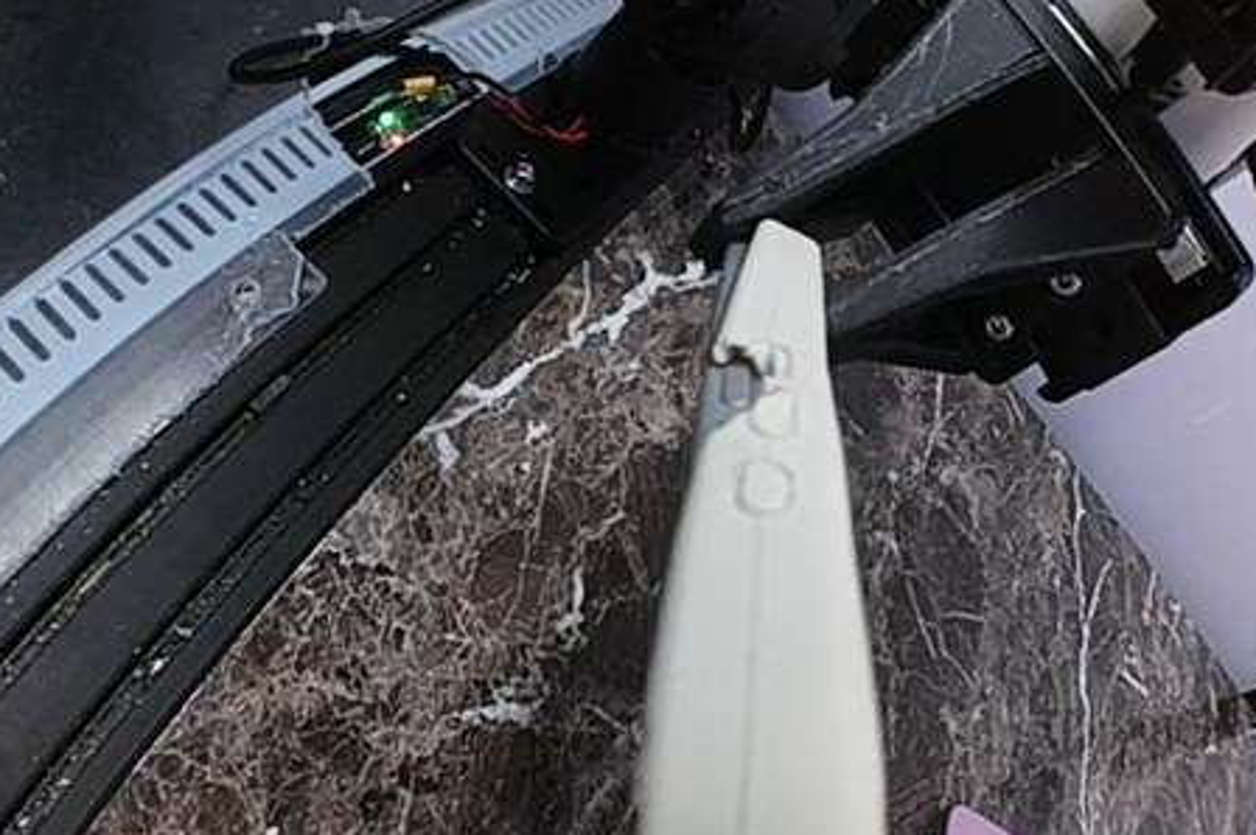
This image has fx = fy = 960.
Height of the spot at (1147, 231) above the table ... 234 millimeters
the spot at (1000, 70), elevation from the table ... 227 millimeters
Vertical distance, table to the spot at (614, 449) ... 0 millimeters
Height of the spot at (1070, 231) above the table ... 224 millimeters
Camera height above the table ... 273 millimeters
